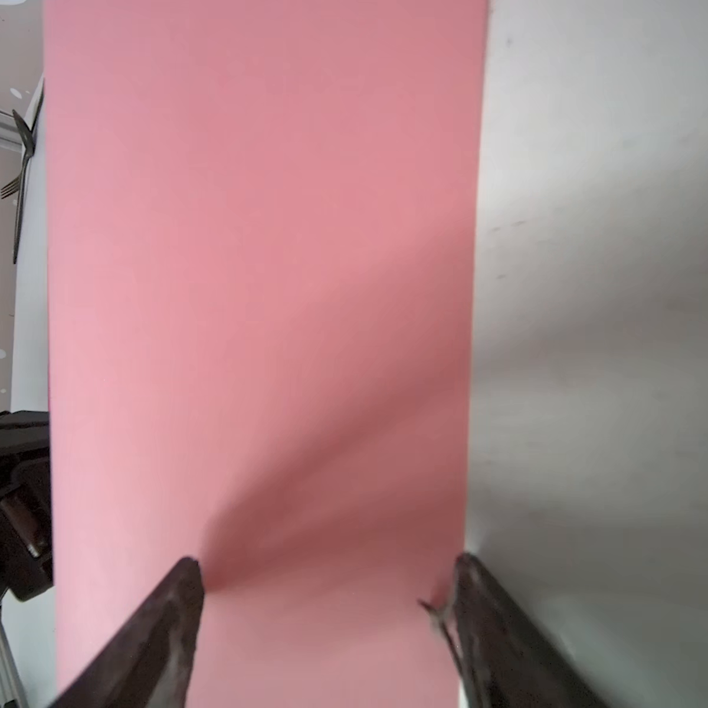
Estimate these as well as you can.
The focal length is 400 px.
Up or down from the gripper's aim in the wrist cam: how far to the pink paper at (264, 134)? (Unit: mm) 88 up
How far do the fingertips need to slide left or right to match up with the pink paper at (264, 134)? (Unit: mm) 19 left
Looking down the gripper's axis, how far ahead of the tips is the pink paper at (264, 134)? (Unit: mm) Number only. 41
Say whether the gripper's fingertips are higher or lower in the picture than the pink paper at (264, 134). lower
